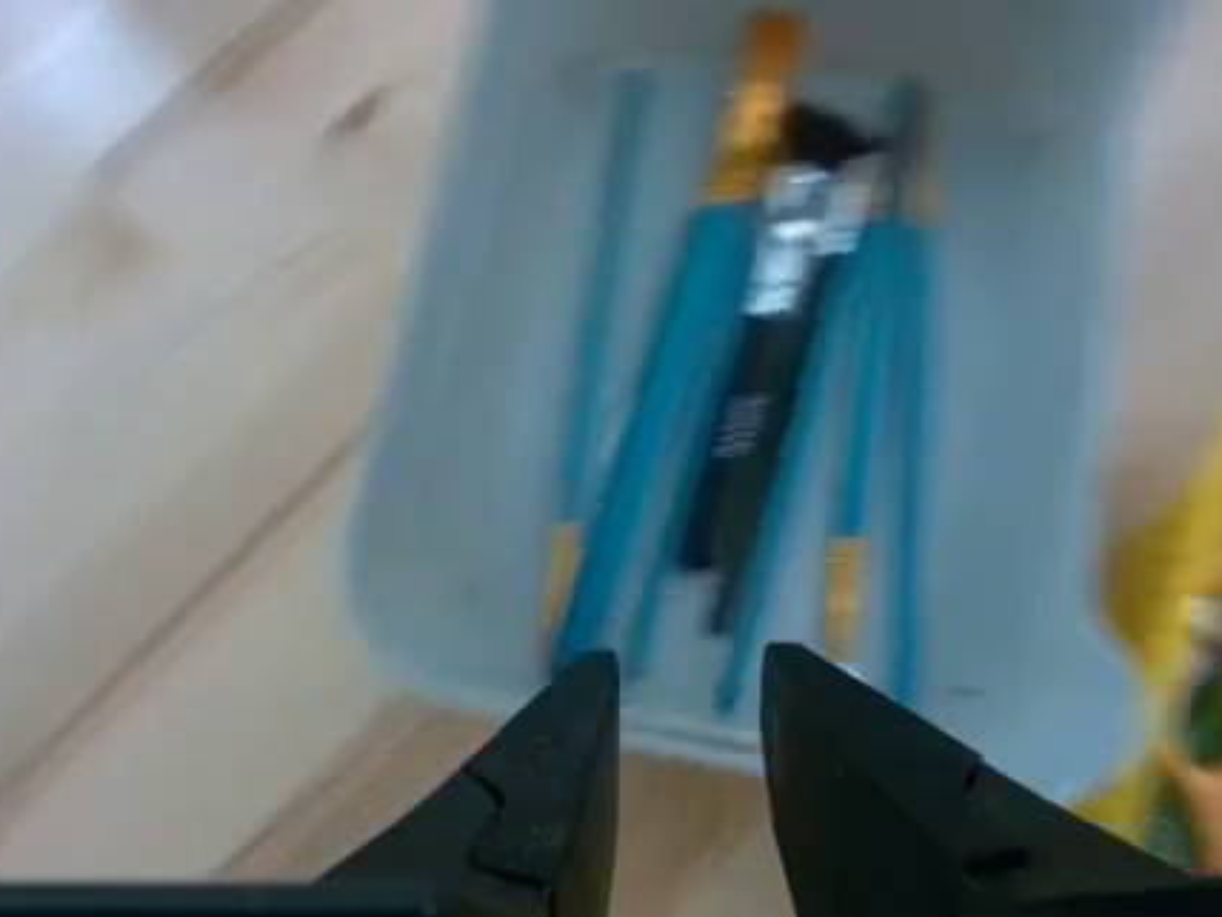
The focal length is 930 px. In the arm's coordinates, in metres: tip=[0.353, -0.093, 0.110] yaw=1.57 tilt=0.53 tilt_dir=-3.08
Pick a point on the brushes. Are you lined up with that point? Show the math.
Brushes: at (755, 401)
Going straight down, the gripper lands at: (669, 689)
Gap right in the image ≈ 0.022 m
Gap up in the image ≈ 0.071 m
Image right, in the arm's axes = (cos(yaw), sin(yaw)) = (cos(1.57), sin(1.57)) = (0.001, 1.000)
Image up, in the arm's axes = (-sin(yaw), cos(yaw)) = (-1.000, 0.001)
Move = gap right × image right + gap up × image up = 0.022 × (0.001, 1.000) + 0.071 × (-1.000, 0.001) = (-0.071, 0.022) m
Target = tip + move = (0.353, -0.093) + (-0.071, 0.022) = (0.282, -0.071) m
Distance to move = √((-0.071)² + 0.022²) = 0.074 m
Lined up (within 0.02 m)? 0.074 ≥ 0.02, so no
